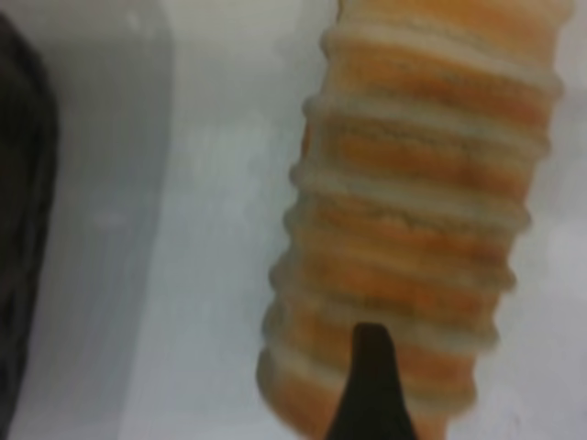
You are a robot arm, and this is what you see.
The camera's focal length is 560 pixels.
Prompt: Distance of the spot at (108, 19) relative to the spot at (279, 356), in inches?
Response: 4.8

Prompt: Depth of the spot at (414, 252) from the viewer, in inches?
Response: 5.5

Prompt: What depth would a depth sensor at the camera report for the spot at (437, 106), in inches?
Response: 5.6

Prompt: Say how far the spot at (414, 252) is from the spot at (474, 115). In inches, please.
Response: 1.5

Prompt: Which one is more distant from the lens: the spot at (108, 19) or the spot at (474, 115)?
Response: spot at (108, 19)

